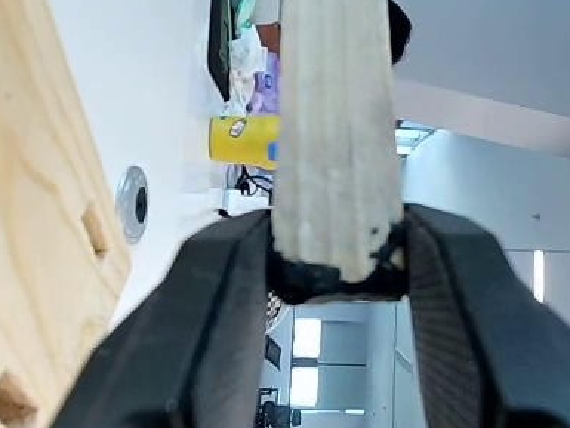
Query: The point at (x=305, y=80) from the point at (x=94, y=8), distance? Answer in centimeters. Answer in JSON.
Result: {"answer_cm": 21.6}
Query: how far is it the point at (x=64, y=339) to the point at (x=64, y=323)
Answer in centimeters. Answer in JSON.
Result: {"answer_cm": 0.8}
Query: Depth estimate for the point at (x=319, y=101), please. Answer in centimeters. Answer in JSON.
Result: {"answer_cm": 10.0}
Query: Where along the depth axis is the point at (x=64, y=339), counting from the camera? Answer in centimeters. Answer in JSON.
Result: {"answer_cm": 20.8}
